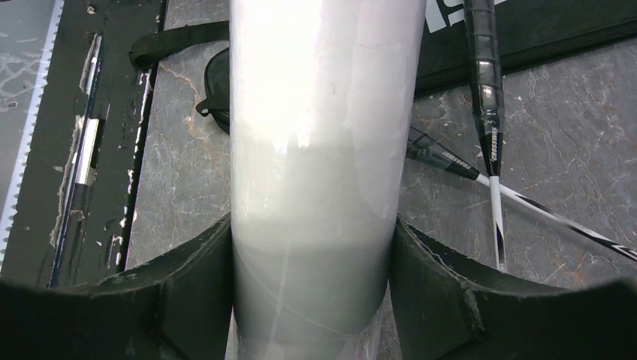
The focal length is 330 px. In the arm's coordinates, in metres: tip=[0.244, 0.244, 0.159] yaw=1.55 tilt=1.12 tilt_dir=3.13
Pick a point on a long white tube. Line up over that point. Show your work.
Long white tube: pixel (324, 54)
Going straight down, the gripper lands at: (313, 217)
Offset right in the image ≈ 0.006 m
Offset up in the image ≈ 0.033 m
Image right, in the arm's axes = (cos(yaw), sin(yaw)) = (cos(1.55), sin(1.55)) = (0.021, 1.000)
Image up, in the arm's axes = (-sin(yaw), cos(yaw)) = (-1.000, 0.021)
Move = offset right * image right + offset up * image up = 0.006 * (0.021, 1.000) + 0.033 * (-1.000, 0.021) = (-0.033, 0.007) m
Target = tip + move = (0.244, 0.244) + (-0.033, 0.007) = (0.211, 0.251) m
Length of the move = sqrt((-0.033)^2 + 0.007^2) = 0.034 m
Lined up before the move (within 0.02 m)? 0.034 >= 0.02, so no
